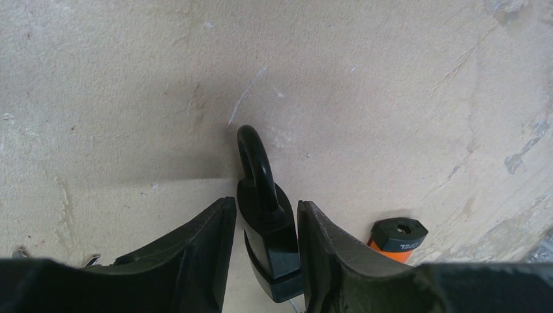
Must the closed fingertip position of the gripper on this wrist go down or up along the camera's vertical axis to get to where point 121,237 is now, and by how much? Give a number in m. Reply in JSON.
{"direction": "down", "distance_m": 0.021}

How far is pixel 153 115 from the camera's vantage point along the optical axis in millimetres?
135

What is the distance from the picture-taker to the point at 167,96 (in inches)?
5.23

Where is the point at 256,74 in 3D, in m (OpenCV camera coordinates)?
(-0.012, -0.043, 0.143)

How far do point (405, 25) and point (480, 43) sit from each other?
67mm

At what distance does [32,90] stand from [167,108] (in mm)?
51

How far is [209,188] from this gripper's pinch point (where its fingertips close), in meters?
0.04

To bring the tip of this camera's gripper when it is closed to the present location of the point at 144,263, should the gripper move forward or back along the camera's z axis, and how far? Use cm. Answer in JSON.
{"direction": "back", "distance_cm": 8.1}

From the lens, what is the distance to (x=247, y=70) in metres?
0.14

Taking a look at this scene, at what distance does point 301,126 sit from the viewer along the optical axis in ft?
0.55

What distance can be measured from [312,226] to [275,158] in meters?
0.07

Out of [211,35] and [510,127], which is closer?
[211,35]

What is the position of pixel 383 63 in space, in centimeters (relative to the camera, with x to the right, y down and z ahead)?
(6.1, -5.7, 16.7)

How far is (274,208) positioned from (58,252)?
0.12 metres

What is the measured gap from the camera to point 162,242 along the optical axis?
0.283 feet

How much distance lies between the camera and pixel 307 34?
0.466 ft

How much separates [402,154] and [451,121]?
46 millimetres

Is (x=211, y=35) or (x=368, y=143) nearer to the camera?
(x=211, y=35)

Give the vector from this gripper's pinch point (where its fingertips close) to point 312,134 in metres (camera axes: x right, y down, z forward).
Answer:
(0.027, -0.040, 0.024)

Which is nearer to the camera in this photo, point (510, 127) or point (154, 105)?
point (154, 105)

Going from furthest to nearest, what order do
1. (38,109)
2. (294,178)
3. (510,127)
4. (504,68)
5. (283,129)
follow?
(510,127) > (504,68) > (294,178) > (283,129) > (38,109)

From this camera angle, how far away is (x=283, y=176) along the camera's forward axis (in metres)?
0.18

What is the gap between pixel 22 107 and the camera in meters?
0.12

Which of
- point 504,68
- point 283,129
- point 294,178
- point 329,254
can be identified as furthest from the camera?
point 504,68

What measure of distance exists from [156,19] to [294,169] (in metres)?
0.11

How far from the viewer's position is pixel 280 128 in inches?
6.40

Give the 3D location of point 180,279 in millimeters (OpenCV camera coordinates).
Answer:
(-24, 29, 66)
